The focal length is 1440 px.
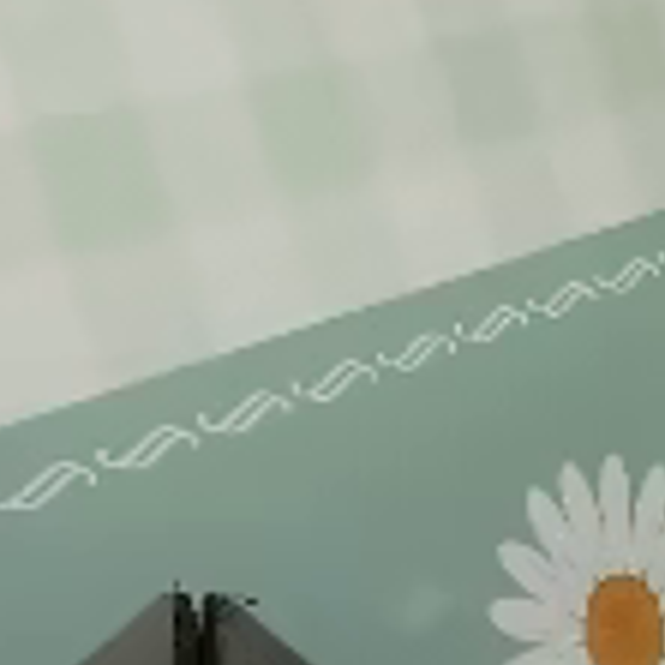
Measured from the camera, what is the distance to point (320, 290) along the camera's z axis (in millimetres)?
434

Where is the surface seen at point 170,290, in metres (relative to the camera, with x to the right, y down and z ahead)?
(-0.045, -0.012, 0.404)

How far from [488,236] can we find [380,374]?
65 millimetres

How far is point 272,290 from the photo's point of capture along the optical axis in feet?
1.392

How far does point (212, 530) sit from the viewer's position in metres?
0.399

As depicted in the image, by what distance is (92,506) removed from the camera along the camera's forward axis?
37.9 cm

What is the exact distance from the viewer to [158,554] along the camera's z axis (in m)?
0.388

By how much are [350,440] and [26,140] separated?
130 millimetres

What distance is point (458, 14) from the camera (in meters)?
0.486

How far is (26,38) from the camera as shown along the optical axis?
0.391 metres

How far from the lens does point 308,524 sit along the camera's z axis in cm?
41.8

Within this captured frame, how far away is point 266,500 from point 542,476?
10.7cm

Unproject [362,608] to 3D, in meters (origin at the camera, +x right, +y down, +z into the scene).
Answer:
(0.009, 0.081, 0.423)

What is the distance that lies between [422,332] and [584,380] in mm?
69

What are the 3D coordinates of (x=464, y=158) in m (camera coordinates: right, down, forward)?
(0.042, -0.056, 0.476)

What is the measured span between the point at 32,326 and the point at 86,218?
0.035 meters

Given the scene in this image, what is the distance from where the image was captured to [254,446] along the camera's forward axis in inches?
16.25

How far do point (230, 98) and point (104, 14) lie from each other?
0.145ft
